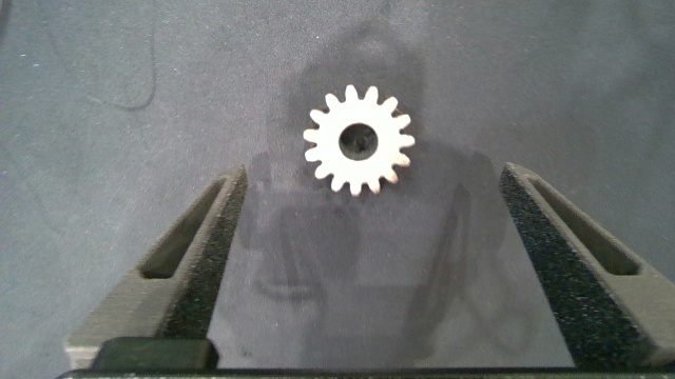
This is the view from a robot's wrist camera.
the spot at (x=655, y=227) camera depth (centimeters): 16.4
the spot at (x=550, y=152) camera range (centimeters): 15.4
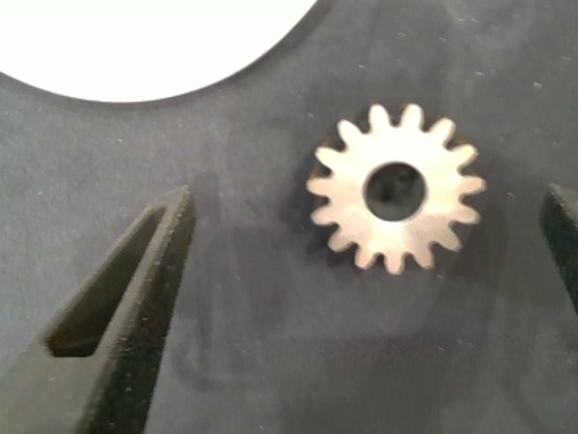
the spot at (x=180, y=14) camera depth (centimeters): 13.4
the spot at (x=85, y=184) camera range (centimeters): 15.8
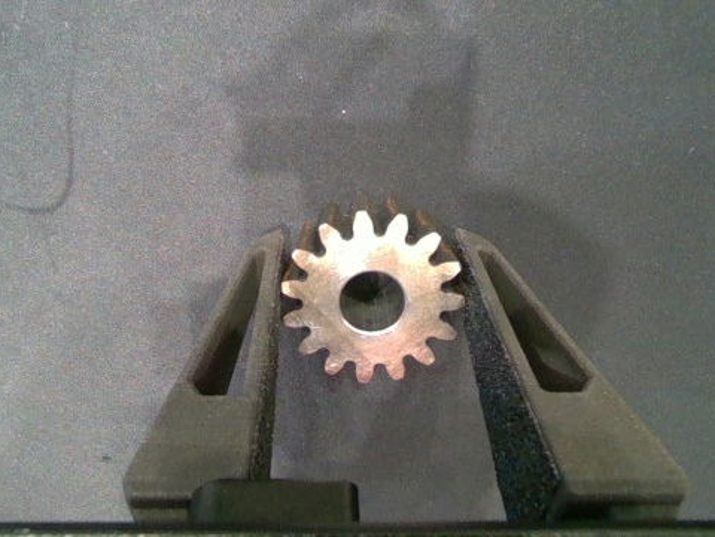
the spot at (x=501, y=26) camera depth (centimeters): 11.6
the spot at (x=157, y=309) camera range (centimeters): 13.8
